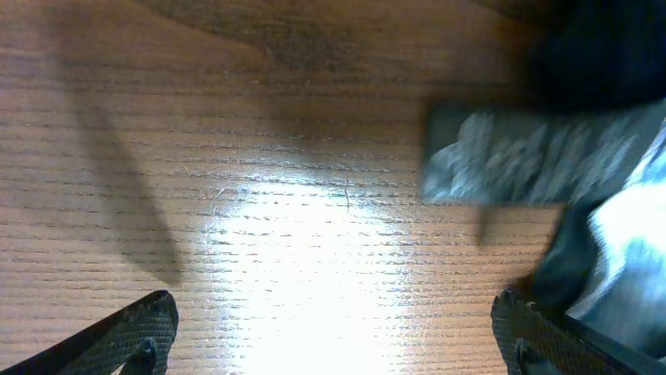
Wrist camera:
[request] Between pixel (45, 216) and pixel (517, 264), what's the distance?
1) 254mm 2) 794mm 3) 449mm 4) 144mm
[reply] 4
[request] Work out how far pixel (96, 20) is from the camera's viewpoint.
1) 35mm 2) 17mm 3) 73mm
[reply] 3
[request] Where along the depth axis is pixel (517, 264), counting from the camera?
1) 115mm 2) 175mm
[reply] 1
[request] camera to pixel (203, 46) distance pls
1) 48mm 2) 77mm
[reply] 2
